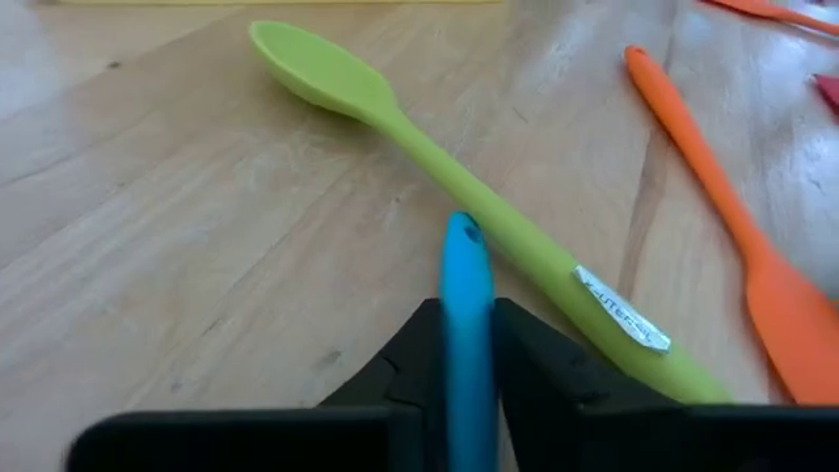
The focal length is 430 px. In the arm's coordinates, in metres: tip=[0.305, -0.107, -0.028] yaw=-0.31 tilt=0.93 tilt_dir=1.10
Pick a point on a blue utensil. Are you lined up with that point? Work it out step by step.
Blue utensil: pixel (466, 308)
Spot straight below the gripper: (462, 314)
Offset right in the image ≈ -0.002 m
Offset up in the image ≈ -0.003 m
Image right, in the arm's axes = (cos(yaw), sin(yaw)) = (cos(-0.31), sin(-0.31)) = (0.952, -0.305)
Image up, in the arm's axes = (-sin(yaw), cos(yaw)) = (0.305, 0.952)
Move = offset right · image right + offset up · image up = -0.002 · (0.952, -0.305) + (-0.003) · (0.305, 0.952) = (-0.003, -0.002) m
New position = tip + move = (0.305, -0.107) + (-0.003, -0.002) = (0.302, -0.109) m
Distance to move = √((-0.003)² + (-0.002)²) = 0.004 m
Lined up (within 0.02 m)? 0.004 < 0.02, so yes
